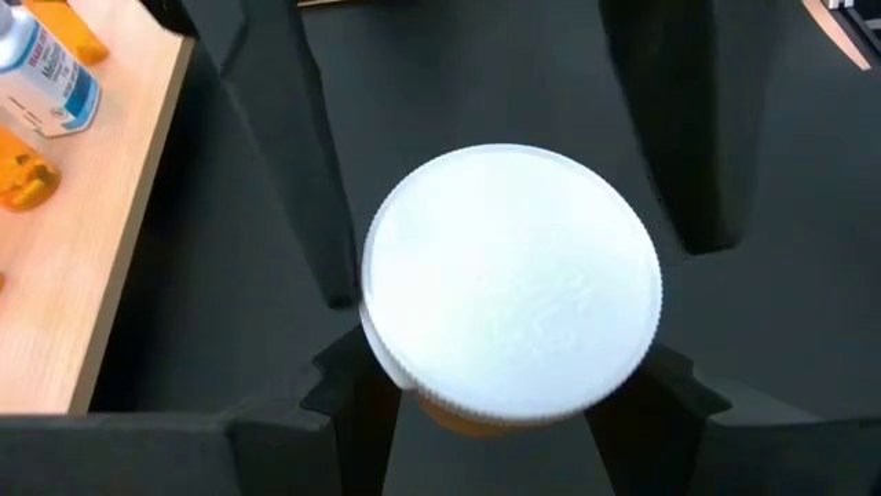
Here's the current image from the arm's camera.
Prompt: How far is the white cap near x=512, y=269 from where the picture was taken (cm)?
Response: 6.3cm

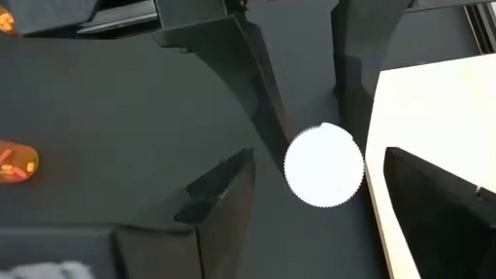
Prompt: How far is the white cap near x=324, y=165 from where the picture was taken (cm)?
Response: 10.4cm

